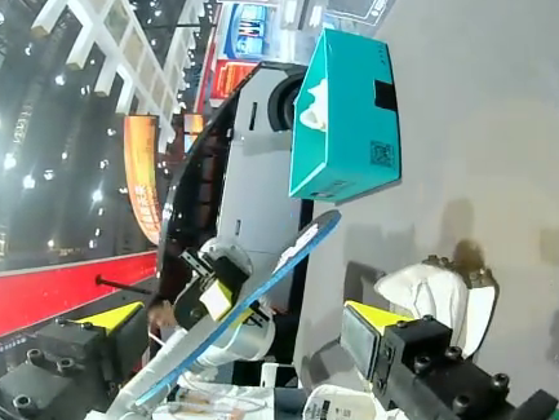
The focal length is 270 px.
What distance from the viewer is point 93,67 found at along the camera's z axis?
4.496m

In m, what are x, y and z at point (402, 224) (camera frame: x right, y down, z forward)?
(0.206, 0.023, 0.427)

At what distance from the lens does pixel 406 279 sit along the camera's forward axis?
231mm

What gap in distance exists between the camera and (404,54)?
40.9 centimetres

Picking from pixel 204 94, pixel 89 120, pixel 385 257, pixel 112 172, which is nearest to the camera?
pixel 385 257

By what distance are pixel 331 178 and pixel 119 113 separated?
22.987 ft

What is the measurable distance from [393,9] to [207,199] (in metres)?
2.618

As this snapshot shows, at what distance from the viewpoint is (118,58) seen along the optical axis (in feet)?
16.653

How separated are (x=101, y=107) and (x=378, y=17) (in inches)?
261.25

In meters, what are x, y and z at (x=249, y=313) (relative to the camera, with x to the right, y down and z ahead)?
(-0.035, 0.129, 0.324)

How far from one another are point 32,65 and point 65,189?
277.2cm

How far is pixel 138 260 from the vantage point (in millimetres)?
6399

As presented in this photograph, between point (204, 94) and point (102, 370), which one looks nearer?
point (102, 370)

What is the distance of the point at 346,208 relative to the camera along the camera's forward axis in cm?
70.3

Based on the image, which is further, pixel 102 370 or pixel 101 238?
pixel 101 238

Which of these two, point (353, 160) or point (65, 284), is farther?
point (65, 284)

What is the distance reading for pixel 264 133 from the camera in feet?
9.249

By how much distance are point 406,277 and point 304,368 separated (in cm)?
77.8

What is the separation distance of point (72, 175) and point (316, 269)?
5.954m

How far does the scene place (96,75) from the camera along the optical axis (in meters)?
4.651

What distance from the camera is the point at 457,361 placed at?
0.058 meters

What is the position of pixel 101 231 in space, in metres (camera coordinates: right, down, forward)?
(-4.359, 0.552, 5.716)

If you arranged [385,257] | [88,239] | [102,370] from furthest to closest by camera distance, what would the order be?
[88,239] → [385,257] → [102,370]
